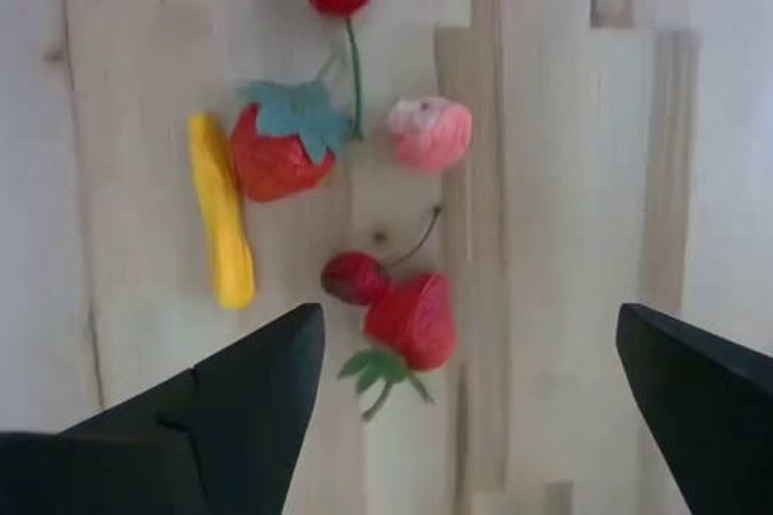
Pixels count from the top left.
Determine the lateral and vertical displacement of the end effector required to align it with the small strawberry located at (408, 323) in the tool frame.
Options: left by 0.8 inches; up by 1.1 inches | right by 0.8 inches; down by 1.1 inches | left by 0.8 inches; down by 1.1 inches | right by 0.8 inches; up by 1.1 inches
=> left by 0.8 inches; down by 1.1 inches
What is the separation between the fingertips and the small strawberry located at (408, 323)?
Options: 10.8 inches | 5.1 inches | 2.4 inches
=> 2.4 inches
